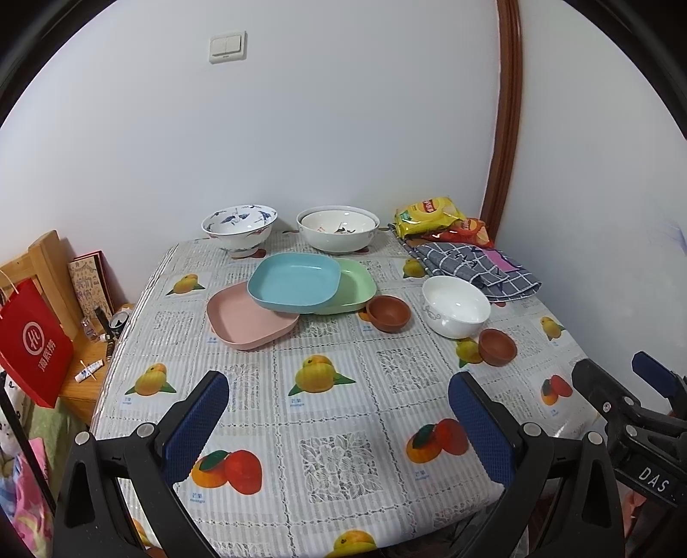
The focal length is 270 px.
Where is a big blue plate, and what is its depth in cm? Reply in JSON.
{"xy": [296, 283], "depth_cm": 44.1}
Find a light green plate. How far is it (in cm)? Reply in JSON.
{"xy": [356, 285], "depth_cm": 50.6}
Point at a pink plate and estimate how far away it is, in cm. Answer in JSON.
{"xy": [239, 322], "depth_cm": 40.8}
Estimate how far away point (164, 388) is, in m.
0.297
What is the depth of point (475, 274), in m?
0.442
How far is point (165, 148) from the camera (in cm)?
48.7
